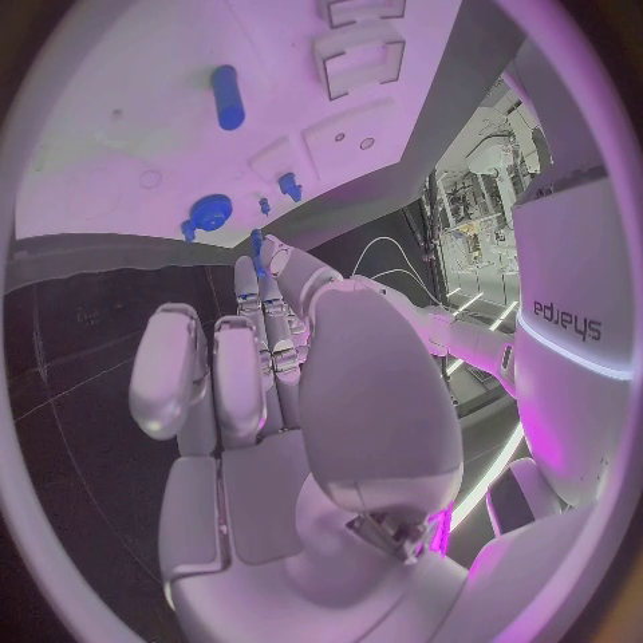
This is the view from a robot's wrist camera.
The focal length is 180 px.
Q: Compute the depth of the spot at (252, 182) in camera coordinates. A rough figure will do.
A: The camera is 21 centimeters from the spot at (252, 182).
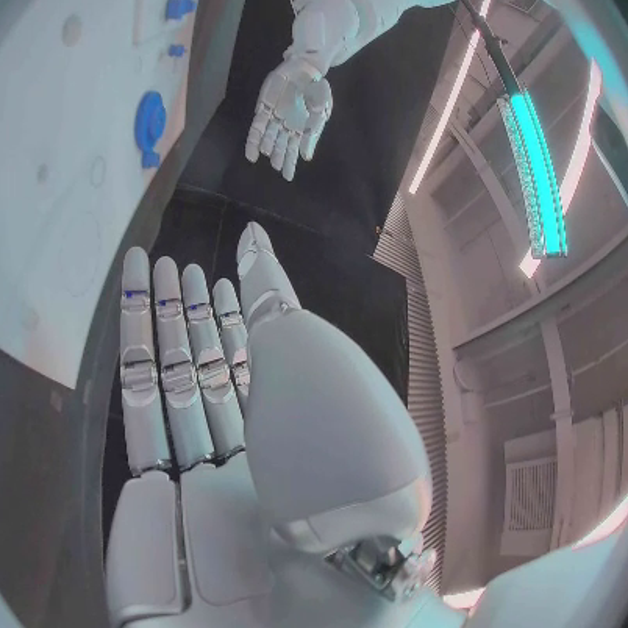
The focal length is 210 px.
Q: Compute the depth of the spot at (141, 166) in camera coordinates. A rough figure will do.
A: The camera is 17 centimeters from the spot at (141, 166).
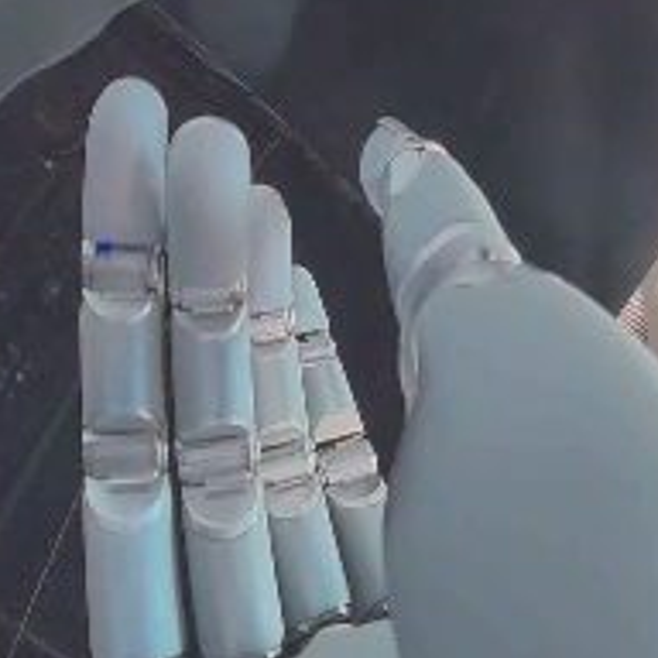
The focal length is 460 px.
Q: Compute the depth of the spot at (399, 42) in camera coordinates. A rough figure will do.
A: The camera is 84 centimeters from the spot at (399, 42).
